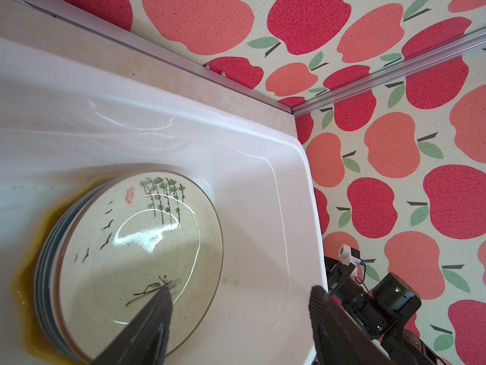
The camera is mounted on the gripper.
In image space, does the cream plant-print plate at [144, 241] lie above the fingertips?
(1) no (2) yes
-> (2)
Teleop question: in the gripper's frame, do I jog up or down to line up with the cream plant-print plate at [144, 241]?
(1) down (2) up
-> (1)
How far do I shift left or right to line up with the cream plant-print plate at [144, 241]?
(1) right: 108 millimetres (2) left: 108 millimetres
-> (2)
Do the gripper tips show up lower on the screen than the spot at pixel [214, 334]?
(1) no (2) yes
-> (1)
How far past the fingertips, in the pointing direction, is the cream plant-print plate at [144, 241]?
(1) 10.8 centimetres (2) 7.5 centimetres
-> (1)
